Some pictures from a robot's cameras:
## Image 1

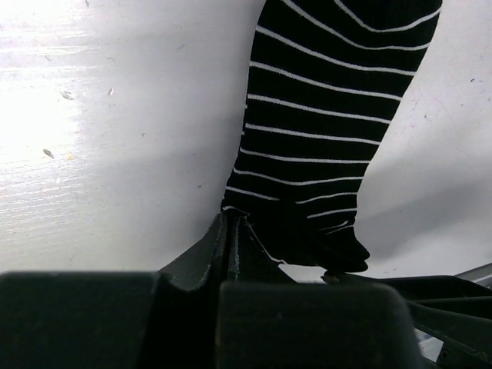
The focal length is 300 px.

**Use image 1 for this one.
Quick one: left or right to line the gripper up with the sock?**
right

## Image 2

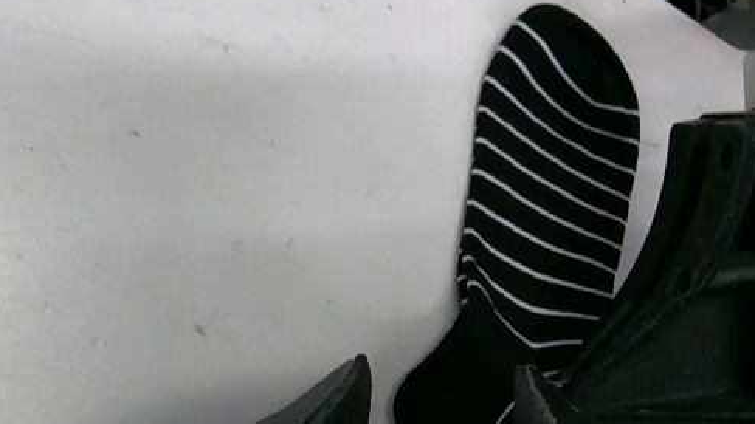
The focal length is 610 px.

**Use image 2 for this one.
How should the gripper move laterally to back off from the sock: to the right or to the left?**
left

